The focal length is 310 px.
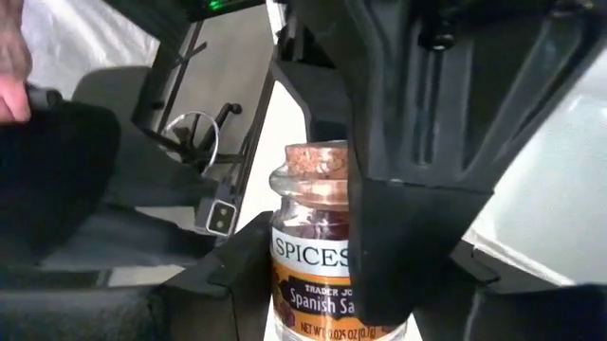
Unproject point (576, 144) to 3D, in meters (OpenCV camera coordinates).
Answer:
(0.263, -0.027, 0.302)

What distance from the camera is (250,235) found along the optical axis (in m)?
0.08

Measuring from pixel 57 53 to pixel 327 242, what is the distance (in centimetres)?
210.1

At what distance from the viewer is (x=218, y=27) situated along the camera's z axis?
81.87 inches

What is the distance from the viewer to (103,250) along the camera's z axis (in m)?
0.70

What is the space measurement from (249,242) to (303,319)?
23mm

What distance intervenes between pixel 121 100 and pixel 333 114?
1432 millimetres

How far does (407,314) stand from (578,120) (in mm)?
350

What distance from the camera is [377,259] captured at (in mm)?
66

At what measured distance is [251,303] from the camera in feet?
0.24

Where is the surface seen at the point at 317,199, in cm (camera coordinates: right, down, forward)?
(0.2, 0.7, 7.4)

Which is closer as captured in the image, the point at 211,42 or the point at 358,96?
the point at 358,96

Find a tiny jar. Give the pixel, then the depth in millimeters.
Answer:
(307, 236), 73 millimeters

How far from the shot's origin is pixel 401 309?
74 millimetres

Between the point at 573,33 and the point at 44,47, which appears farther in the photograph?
the point at 44,47

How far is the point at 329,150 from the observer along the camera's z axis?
76 mm

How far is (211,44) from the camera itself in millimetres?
2048

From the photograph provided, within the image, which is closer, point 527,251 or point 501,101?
point 501,101
